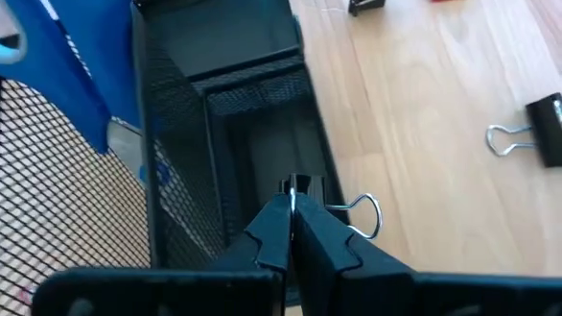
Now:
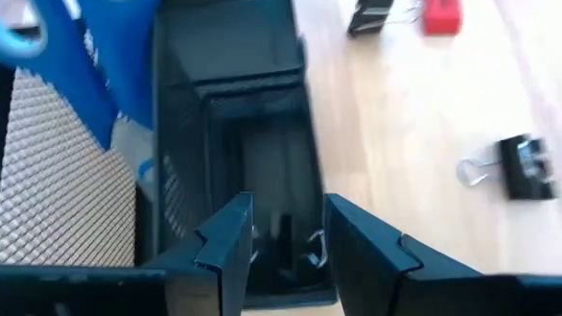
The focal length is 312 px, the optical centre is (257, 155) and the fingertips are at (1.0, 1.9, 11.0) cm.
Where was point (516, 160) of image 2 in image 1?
[554, 120]
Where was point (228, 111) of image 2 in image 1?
[230, 106]
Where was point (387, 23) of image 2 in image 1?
out of view
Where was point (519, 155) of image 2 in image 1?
[557, 113]
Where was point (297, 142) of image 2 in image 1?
[307, 131]
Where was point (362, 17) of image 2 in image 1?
out of view
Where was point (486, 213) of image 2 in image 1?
[523, 184]
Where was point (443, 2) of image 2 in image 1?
out of view
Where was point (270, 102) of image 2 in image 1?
[273, 90]
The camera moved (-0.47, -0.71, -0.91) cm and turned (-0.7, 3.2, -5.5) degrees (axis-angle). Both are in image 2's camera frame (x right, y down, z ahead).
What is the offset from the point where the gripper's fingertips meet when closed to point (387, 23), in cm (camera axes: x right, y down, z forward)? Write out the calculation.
Match in image 1: out of view, so can't triangulate
Estimated depth ≈ 20.2 cm
Right of the camera = (x - centre x) · depth / focal length = (387 - 257) · 20.2 / 312 = 8.4 cm
Down from the camera = (y - centre y) · depth / focal length = (23 - 155) · 20.2 / 312 = -8.5 cm
From the fingertips = (right, down, depth) - fingertips = (8.4, -8.5, 20.2) - (1.0, 1.9, 11.0) = (7.4, -10.4, 9.2) cm
Between the fingers? no
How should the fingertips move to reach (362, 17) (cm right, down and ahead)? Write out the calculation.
Match in image 1: out of view, so can't triangulate
Estimated depth ≈ 18.5 cm
Right of the camera = (x - centre x) · depth / focal length = (362 - 257) · 18.5 / 312 = 6.2 cm
Down from the camera = (y - centre y) · depth / focal length = (17 - 155) · 18.5 / 312 = -8.2 cm
From the fingertips = (right, down, depth) - fingertips = (6.2, -8.2, 18.5) - (1.0, 1.9, 11.0) = (5.2, -10.1, 7.5) cm
Between the fingers? no
